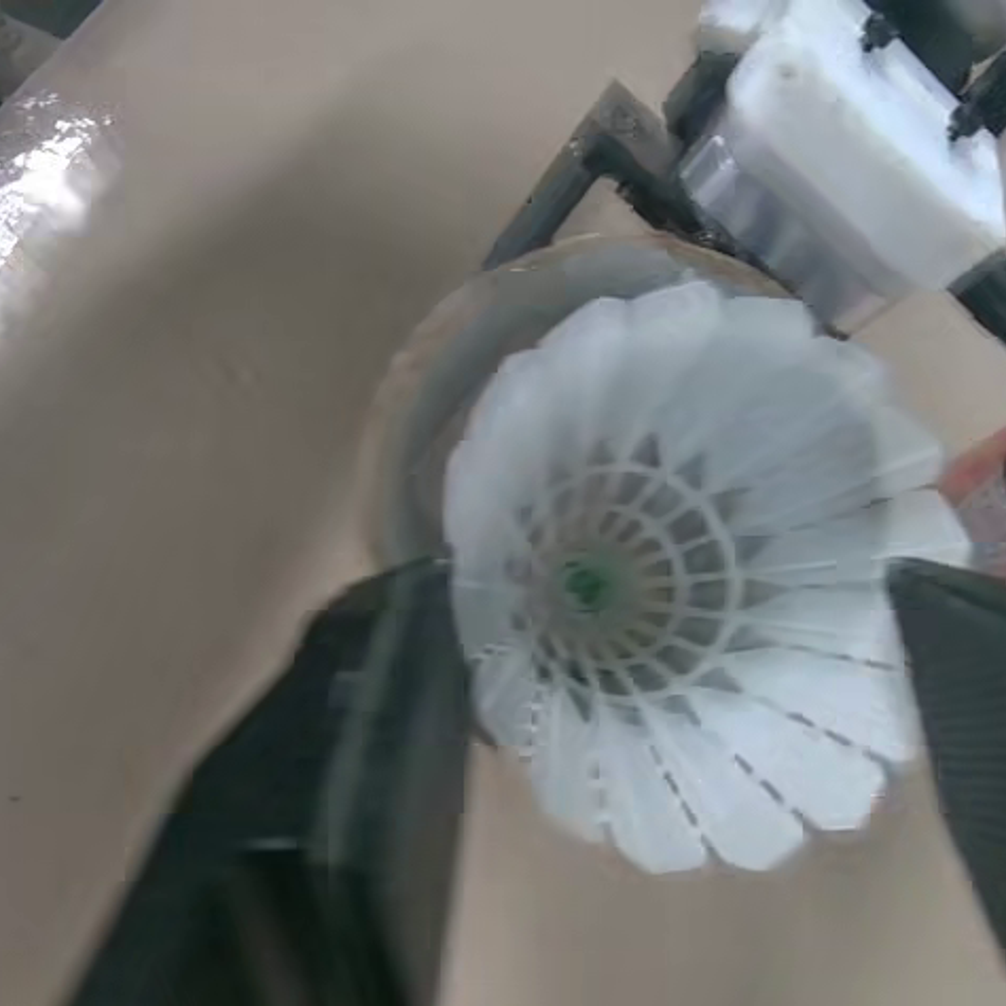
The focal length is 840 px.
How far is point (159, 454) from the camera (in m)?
0.205
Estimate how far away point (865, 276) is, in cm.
14.3
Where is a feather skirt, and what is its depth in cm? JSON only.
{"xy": [666, 572], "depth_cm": 12.9}
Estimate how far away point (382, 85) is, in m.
0.281
